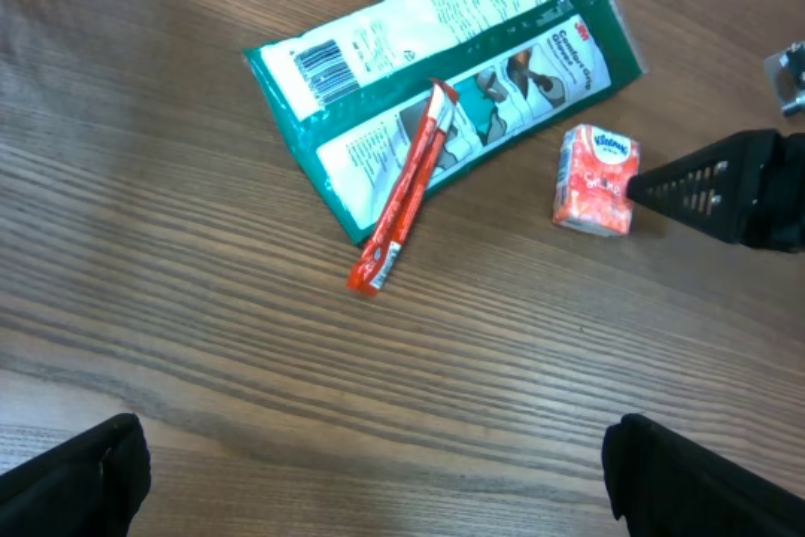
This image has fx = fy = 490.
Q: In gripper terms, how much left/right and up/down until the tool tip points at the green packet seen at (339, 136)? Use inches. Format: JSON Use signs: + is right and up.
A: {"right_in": -1.1, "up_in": 0.5}
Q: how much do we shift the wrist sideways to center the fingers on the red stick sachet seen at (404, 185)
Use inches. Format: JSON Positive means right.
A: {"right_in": 0.6}
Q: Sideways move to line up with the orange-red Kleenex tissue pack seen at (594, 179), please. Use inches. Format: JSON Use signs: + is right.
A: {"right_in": 6.0}
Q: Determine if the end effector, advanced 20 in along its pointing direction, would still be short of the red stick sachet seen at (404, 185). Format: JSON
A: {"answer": false}
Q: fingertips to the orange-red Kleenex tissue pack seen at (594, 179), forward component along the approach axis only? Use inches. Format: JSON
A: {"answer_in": 10.7}
